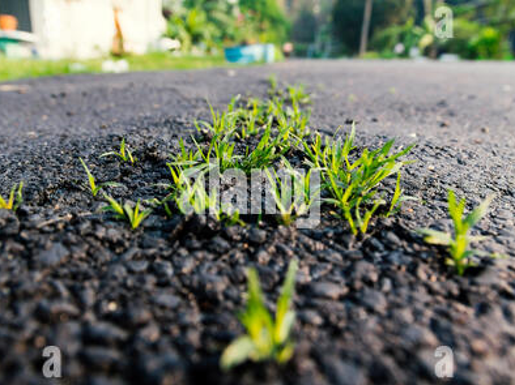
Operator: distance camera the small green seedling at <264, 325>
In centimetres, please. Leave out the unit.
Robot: 18.4
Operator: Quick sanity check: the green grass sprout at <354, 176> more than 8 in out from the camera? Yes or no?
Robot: yes
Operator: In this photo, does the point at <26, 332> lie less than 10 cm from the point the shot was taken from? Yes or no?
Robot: no
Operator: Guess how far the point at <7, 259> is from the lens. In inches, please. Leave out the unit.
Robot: 8.7
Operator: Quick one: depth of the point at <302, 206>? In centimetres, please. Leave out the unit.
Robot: 27.0
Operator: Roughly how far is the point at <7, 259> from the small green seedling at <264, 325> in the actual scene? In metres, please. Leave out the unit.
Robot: 0.139
